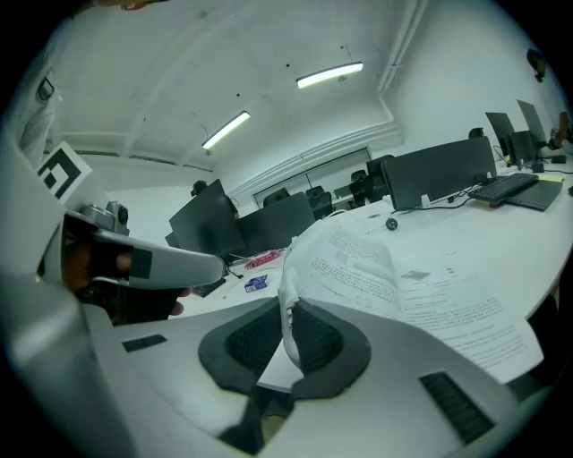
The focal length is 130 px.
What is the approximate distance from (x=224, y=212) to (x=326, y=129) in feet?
10.53

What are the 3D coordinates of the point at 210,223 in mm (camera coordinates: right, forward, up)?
(-420, 669, 35)

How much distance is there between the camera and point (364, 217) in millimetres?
732

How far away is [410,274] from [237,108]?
359.1 cm

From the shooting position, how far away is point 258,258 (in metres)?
0.63

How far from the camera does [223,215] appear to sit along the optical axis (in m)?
0.63

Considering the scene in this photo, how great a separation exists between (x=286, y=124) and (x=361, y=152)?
6.784ft

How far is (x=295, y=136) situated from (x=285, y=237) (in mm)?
3120

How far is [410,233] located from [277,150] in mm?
3417

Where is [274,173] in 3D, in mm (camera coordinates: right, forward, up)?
(-380, 3354, 1446)

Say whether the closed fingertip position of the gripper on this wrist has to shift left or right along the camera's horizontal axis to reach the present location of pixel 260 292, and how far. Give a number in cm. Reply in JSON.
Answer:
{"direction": "left", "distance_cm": 7.4}

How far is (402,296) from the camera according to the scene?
161 mm

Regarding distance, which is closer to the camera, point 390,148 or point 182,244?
point 182,244

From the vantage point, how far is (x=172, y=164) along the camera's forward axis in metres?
2.74

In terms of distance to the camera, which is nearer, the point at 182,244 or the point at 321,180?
the point at 182,244

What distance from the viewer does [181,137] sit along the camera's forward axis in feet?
7.46

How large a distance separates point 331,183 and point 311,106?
6.616 feet

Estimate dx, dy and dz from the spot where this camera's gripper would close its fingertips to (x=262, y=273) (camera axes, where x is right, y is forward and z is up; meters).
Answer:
(-0.097, 0.409, -0.119)

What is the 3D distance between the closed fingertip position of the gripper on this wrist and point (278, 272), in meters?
0.38

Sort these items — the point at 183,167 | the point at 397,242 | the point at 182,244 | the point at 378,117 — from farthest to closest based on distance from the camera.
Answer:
the point at 183,167 → the point at 378,117 → the point at 182,244 → the point at 397,242

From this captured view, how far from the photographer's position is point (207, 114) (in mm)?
2043

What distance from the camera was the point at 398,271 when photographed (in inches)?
8.54

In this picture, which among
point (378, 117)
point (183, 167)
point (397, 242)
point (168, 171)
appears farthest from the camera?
point (183, 167)

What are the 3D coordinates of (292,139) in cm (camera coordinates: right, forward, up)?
(7.7, 288.6, 216.6)

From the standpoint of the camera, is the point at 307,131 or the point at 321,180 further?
the point at 321,180

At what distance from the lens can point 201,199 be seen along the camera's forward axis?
0.64 meters

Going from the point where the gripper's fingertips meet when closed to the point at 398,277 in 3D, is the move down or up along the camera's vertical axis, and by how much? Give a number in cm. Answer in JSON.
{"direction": "down", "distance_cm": 3.5}
